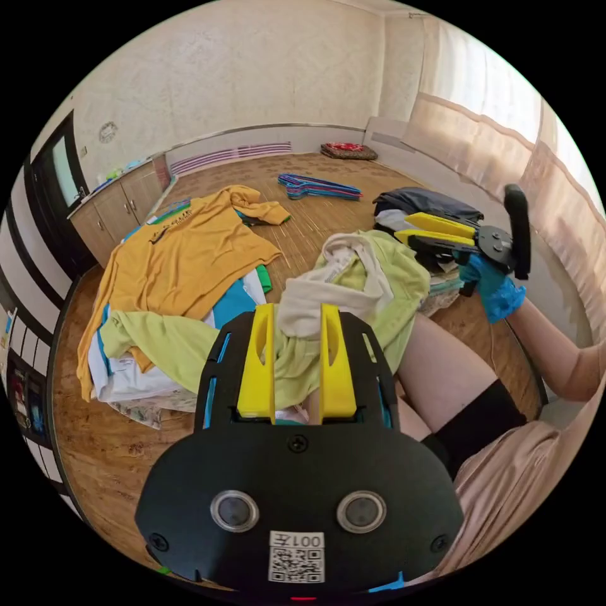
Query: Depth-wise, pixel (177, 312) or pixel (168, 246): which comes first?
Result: pixel (177, 312)
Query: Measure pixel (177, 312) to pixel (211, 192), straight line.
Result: 39.9 inches
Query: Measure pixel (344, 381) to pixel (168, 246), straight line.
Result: 27.0 inches
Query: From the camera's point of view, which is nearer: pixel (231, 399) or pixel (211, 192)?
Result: pixel (231, 399)
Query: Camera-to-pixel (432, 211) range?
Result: 16.1 inches
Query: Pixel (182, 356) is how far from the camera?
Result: 12.0 inches
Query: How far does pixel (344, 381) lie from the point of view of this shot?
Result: 2.8 inches
